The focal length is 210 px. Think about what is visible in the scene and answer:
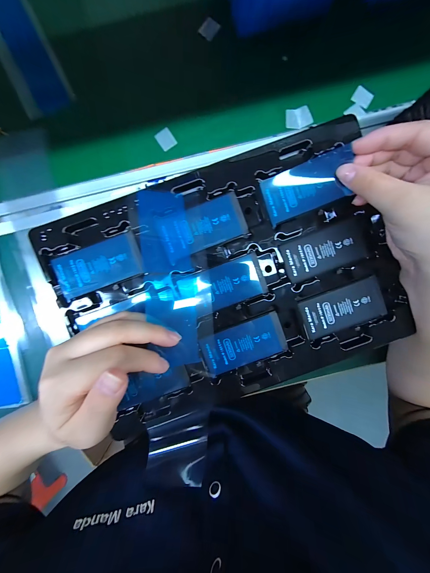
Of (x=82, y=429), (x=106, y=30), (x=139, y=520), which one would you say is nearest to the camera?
(x=82, y=429)

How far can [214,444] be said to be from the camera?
234 millimetres

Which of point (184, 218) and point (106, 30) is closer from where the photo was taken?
point (184, 218)

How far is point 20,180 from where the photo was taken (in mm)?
268

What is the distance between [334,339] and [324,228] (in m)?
0.114

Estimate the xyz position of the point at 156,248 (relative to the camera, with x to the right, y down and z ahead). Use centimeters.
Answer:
(-5.8, -3.8, 20.8)

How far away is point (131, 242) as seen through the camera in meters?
0.207

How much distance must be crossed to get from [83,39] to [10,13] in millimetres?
95

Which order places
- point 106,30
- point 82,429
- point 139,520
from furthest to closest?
point 106,30 → point 139,520 → point 82,429

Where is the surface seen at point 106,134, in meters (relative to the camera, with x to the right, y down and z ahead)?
(-0.152, -0.212, 0.291)

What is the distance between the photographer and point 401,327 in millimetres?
217

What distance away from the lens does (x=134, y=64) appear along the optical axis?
274 mm

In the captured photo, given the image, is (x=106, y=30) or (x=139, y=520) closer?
(x=139, y=520)

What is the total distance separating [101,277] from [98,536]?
0.231 meters

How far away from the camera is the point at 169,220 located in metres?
0.205

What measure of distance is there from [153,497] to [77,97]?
47.3cm

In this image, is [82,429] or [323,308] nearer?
[82,429]

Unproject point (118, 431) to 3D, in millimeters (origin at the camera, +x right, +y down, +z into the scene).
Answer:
(-98, 148, 212)

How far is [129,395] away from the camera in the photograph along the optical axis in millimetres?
216

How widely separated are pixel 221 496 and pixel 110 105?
46.9 cm

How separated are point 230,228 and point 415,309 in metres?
0.195

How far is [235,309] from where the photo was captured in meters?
0.214

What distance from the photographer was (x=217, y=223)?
207 mm
